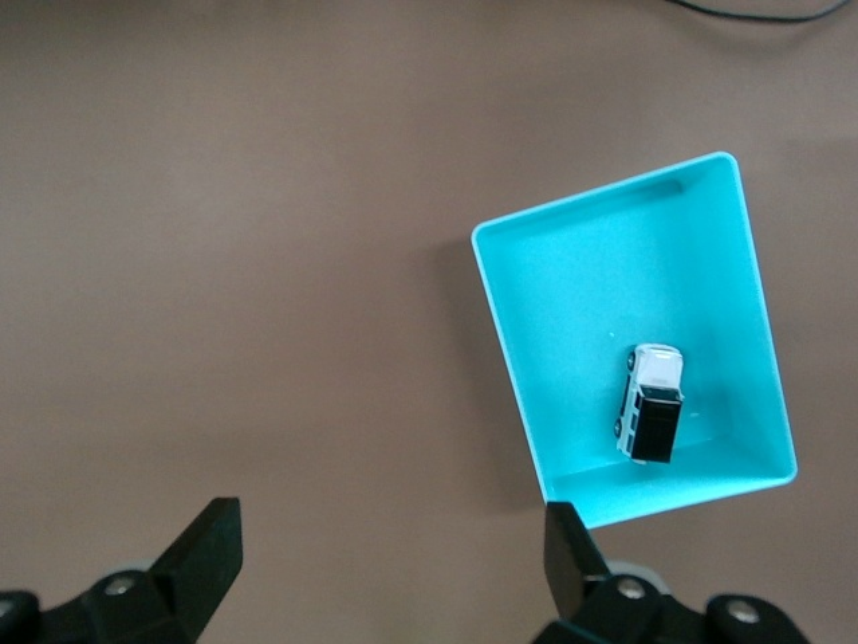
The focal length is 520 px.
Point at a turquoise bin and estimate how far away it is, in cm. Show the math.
Pixel: (609, 269)
Edges: (512, 378), (765, 314)
Size in pixels = √((765 − 512)² + (378 − 314)²) = 261 px
True size ≈ 25.8 cm
Depth = focal length × true size ÷ size in pixels = 520 × 25.8 ÷ 261 = 51.4 cm
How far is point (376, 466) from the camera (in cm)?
62.9
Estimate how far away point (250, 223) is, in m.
0.590
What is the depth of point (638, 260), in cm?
56.7
